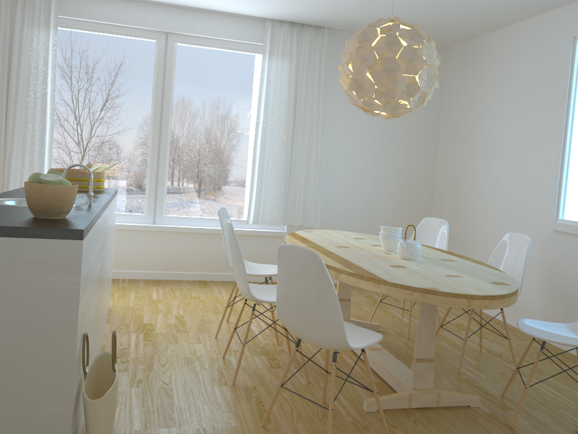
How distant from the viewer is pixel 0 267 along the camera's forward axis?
1.91 m

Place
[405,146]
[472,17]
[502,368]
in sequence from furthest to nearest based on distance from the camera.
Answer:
[405,146] > [472,17] > [502,368]

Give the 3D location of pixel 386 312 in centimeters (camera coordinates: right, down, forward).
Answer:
(87, 85, 488)

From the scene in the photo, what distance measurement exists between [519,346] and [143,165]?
376 cm

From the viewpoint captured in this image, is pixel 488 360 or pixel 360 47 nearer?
pixel 360 47

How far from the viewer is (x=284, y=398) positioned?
2.93 m

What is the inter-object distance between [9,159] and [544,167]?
4676 millimetres

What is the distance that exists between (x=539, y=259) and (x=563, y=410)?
1.67m

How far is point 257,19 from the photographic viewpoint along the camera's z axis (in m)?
5.41

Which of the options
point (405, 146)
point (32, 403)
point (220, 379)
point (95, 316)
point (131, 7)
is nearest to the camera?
point (32, 403)

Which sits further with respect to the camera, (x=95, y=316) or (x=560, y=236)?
(x=560, y=236)

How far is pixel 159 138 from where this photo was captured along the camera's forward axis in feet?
17.7

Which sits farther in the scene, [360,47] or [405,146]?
[405,146]

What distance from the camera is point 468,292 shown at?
8.15 feet

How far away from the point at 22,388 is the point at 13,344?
6.5 inches

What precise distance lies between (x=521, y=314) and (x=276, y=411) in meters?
2.79

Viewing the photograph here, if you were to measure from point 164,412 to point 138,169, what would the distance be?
3189 mm

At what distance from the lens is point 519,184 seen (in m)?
4.74

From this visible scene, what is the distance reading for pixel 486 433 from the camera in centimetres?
272

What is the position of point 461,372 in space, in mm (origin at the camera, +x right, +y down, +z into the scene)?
(1111, 1001, 3530)

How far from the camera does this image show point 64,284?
197 centimetres

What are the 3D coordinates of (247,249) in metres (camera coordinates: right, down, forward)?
(-0.43, 0.33, 5.65)

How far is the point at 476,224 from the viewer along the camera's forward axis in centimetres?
533
